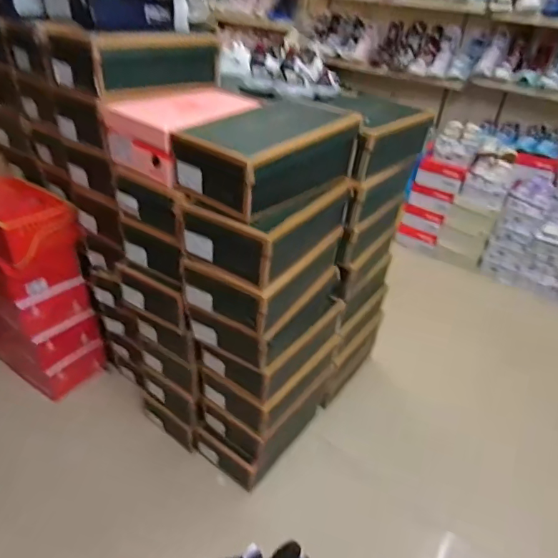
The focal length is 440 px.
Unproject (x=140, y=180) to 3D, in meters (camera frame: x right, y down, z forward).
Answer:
(-0.267, -0.189, 0.842)

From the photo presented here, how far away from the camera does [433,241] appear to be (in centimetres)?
218.0

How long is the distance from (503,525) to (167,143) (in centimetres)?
165.9

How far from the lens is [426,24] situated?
7.346 ft

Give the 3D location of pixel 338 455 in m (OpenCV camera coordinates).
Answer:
(0.180, 0.532, 1.338)

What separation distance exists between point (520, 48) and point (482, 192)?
731 millimetres

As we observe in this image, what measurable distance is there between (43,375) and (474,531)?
153.1cm

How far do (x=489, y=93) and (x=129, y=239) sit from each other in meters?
2.18

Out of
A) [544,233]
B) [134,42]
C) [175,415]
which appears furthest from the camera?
[544,233]

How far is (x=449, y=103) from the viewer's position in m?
2.43

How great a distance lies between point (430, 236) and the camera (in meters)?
2.18

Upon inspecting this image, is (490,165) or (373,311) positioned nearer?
(373,311)

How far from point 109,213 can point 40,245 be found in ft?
0.74

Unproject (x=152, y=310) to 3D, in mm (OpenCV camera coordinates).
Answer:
(-290, 72, 1010)

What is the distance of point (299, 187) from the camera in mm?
802

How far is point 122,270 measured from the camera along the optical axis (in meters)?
0.97

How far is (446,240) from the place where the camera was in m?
2.16

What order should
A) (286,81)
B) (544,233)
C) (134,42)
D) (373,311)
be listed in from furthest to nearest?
(544,233) > (373,311) > (286,81) > (134,42)

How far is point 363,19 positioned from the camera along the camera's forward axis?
2352mm

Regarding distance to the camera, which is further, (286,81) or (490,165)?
(490,165)

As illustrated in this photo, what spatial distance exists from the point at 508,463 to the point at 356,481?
2.110 ft

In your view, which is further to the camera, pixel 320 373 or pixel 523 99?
pixel 523 99

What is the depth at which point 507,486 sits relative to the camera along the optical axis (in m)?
1.59
